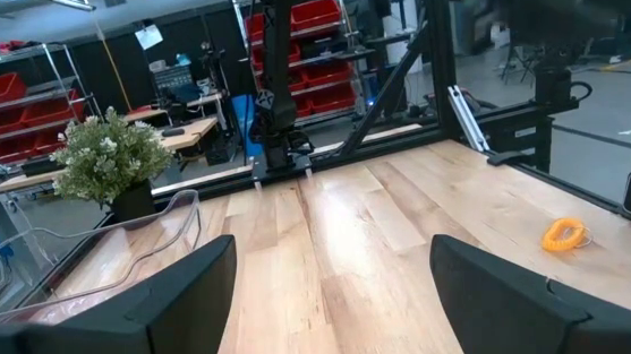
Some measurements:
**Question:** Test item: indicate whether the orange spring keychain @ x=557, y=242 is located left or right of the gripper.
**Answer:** Should be right.

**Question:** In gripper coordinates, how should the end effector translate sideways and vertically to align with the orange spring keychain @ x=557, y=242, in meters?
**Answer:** It's 0.25 m right and 0.12 m down in the gripper's frame.

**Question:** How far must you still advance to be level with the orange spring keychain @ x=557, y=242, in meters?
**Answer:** 0.24 m.

